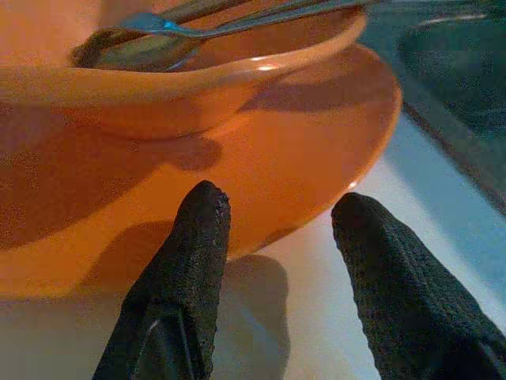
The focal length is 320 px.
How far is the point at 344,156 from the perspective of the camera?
0.148 m

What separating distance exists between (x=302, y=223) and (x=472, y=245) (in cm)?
7.6

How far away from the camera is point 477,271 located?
12.7 centimetres

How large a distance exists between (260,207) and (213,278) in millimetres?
53

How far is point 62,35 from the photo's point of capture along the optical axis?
149 millimetres

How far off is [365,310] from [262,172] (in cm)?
7.8

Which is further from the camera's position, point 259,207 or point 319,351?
point 259,207

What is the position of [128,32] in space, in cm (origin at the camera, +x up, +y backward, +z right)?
(7.8, -15.4, -6.1)

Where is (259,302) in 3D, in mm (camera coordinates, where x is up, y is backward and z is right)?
(-37, -112, 2)

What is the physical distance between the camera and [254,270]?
117mm

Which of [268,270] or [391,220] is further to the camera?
[268,270]

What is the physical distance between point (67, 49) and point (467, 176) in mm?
205

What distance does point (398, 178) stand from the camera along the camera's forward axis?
15.4cm

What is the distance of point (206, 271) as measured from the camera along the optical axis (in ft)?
0.228

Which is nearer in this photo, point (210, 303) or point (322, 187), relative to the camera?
point (210, 303)

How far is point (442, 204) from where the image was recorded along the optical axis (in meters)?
0.148

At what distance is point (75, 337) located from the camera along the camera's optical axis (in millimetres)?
99
